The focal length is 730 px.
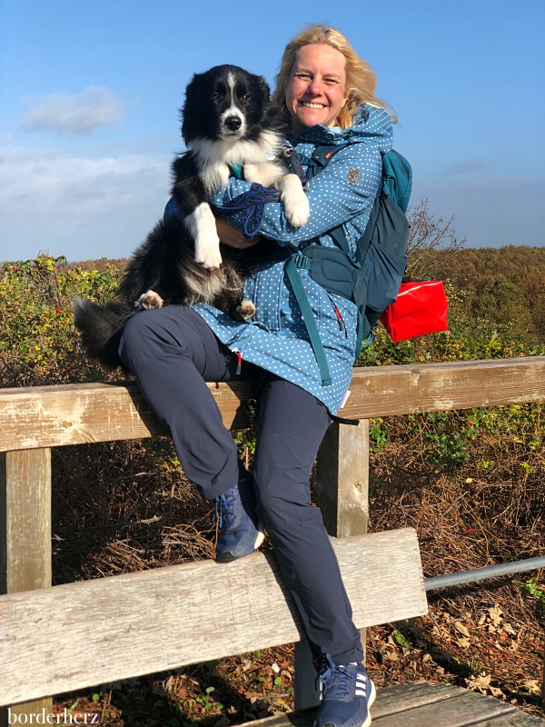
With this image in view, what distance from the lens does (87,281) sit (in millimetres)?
4441

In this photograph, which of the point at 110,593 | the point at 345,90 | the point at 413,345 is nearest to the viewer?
the point at 110,593

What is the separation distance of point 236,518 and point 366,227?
1.02 meters

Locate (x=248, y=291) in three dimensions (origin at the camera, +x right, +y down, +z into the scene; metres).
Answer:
(-0.08, -0.24, 2.41)

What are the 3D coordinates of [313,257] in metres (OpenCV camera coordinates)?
(0.13, -0.33, 2.29)

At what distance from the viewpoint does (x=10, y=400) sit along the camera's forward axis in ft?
5.90

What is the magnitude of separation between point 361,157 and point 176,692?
7.64 feet

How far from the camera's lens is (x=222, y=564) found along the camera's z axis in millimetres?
2004

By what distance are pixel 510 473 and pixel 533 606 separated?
77cm

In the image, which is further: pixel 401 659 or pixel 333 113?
pixel 401 659

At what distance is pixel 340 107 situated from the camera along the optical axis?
260 centimetres

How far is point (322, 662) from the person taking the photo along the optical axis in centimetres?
200

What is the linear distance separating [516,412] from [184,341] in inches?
108

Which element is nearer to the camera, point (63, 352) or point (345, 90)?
point (345, 90)

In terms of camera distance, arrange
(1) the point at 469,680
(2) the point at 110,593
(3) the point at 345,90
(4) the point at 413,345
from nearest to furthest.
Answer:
(2) the point at 110,593 → (3) the point at 345,90 → (1) the point at 469,680 → (4) the point at 413,345

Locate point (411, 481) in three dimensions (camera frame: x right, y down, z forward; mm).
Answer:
(771, 654, 4082)

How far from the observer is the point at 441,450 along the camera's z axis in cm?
397

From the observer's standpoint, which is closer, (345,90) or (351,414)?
(351,414)

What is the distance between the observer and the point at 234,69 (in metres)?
2.78

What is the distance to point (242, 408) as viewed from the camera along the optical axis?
7.11 feet

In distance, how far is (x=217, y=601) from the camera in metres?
1.97

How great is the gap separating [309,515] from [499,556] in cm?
264

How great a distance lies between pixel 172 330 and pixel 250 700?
187 cm
